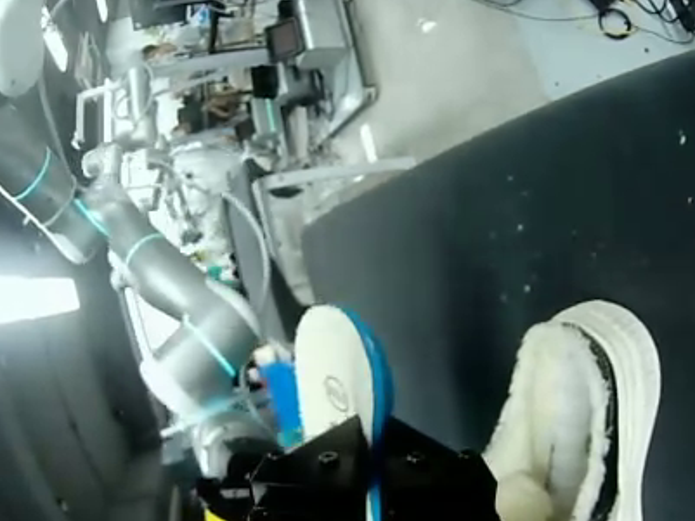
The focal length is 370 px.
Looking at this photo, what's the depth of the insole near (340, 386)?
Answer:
0.11 m
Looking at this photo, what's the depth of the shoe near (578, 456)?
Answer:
0.18 m
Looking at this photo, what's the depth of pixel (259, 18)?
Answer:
2.21 m
